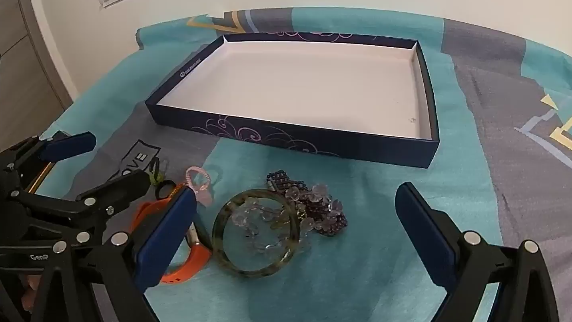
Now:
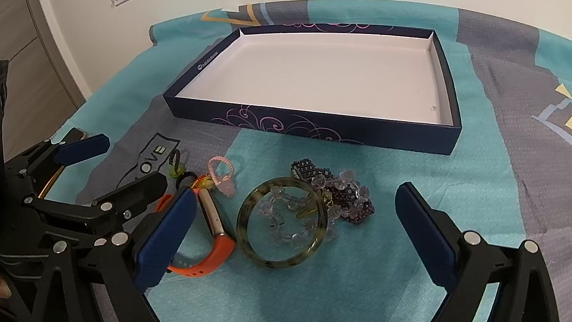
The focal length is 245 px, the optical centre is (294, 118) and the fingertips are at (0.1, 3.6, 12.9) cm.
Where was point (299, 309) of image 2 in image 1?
[272, 318]
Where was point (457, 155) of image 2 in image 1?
[434, 168]
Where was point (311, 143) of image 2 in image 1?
[287, 154]
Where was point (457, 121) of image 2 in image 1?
[436, 134]
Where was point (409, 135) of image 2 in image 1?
[385, 148]
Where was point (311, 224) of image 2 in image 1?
[284, 235]
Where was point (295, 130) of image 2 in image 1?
[272, 141]
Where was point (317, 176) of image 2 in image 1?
[291, 188]
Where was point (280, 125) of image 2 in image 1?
[257, 136]
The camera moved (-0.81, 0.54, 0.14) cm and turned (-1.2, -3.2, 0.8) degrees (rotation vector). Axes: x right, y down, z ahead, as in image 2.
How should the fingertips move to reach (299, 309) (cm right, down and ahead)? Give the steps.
Same point in image 1: (272, 318)
Lens distortion: too large to triangulate
Depth ≈ 11.0 cm
Right of the camera ≈ 0.3 cm
Down from the camera ≈ 11.0 cm
Offset = (right, down, depth) - fingertips = (0.3, 11.0, 11.0) - (0.1, 3.6, 12.9) = (0.2, 7.4, -1.9) cm
If I closed now, would that point be between the fingertips? no
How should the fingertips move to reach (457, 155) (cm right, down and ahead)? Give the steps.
Same point in image 1: (434, 168)
Lens distortion: too large to triangulate
Depth ≈ 16.6 cm
Right of the camera ≈ 13.2 cm
Down from the camera ≈ 3.0 cm
Offset = (right, down, depth) - fingertips = (13.2, 3.0, 16.6) - (0.1, 3.6, 12.9) = (13.1, -0.6, 3.7) cm
If I closed now, would that point be between the fingertips? no
